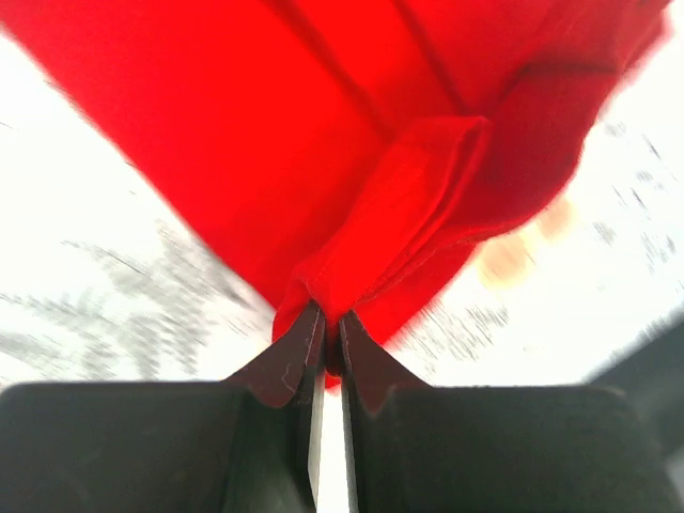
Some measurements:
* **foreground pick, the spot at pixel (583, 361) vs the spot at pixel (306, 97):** The spot at pixel (306, 97)
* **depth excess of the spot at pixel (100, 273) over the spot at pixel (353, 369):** 9.6 cm
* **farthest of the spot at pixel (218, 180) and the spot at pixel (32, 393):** The spot at pixel (218, 180)
